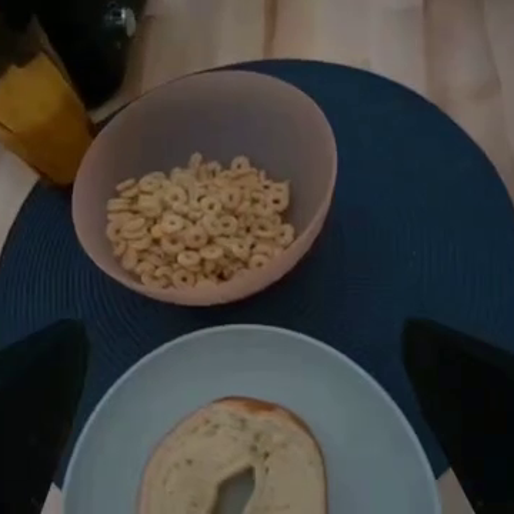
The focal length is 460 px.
- how do i move the hand so it points straight at the bagel, left/right and up/down
I need it in millimeters.
- 1 mm left, 124 mm down
- How far in front of the end effector tip, along its axis, is the bagel? I need it in millimeters.
- Approximately 95 mm
